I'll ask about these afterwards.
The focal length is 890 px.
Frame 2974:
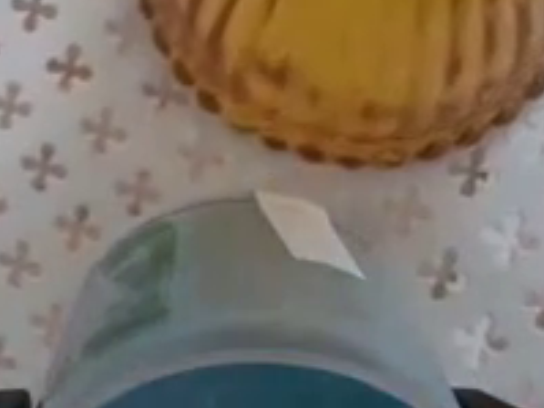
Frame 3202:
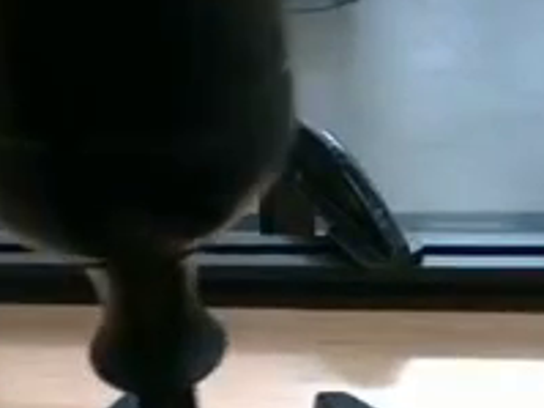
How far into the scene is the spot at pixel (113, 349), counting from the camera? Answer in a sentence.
I'd estimate 75 mm.
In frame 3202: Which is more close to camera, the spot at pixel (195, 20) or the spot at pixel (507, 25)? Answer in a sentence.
The spot at pixel (195, 20) is closest.
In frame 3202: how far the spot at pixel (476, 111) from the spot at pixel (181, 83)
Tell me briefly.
2249 mm or so.
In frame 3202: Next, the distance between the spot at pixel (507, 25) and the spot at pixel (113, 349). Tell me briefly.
Roughly 2712 mm in a straight line.
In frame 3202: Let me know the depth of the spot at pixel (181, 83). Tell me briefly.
62 mm.
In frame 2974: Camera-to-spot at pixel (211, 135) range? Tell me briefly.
Looks like 139 mm.
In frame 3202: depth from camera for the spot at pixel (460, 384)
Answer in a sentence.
I'd estimate 295 mm.
